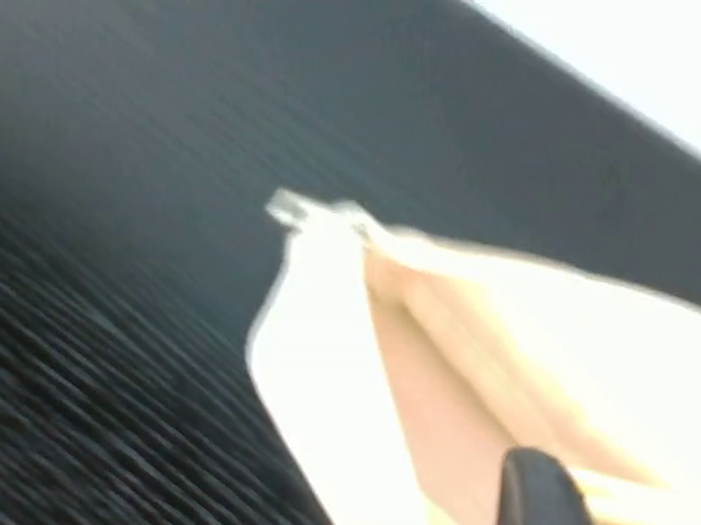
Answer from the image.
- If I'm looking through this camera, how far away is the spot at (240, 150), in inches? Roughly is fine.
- ~13 inches.
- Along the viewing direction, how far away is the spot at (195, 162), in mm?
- ~324 millimetres.
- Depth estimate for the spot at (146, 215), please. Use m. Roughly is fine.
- ~0.31 metres.
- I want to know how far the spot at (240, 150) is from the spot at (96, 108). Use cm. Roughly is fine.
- ~6 centimetres.
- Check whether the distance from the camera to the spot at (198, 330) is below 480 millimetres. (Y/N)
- Y.
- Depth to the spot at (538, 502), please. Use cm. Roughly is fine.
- ~10 centimetres.
